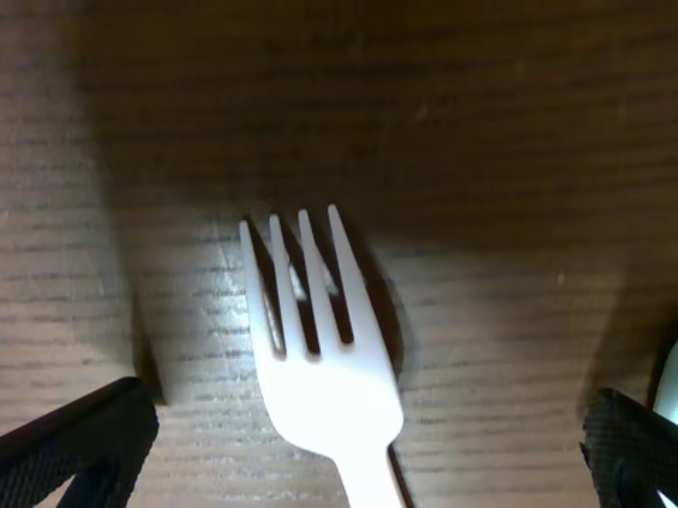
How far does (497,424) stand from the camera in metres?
0.101

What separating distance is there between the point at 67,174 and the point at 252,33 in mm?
40

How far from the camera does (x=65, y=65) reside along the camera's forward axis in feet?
0.232

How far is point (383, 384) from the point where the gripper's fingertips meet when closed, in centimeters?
1.0

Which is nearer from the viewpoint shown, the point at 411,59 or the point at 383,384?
the point at 411,59

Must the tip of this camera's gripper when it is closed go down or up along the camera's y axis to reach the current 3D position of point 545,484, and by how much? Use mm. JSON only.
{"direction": "down", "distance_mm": 23}

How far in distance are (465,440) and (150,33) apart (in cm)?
10.1

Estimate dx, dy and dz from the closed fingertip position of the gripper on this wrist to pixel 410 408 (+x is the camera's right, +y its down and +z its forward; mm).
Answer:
(10, 0, 5)

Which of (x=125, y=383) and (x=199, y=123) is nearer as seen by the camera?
(x=199, y=123)

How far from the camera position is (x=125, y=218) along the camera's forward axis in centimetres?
8.2

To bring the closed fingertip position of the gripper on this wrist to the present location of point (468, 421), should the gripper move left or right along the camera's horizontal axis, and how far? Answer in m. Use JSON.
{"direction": "right", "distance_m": 0.024}

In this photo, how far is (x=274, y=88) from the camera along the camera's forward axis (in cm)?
7.0

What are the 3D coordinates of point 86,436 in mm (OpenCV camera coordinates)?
(-42, 31, 79)

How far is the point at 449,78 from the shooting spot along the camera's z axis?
0.068m

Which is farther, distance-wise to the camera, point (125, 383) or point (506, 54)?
point (125, 383)

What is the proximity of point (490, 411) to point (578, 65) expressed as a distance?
0.071 m

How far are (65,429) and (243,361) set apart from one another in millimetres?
32

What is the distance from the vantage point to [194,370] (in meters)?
0.098

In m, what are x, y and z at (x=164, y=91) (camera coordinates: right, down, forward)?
(-0.027, -0.025, 0.071)

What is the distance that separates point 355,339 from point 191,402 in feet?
0.139

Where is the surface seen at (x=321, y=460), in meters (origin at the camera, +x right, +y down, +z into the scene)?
(-0.004, 0.049, 0.110)

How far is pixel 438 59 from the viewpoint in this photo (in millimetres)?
67

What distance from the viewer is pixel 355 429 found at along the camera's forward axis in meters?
0.096

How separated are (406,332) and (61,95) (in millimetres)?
71

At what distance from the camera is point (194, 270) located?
0.087 meters
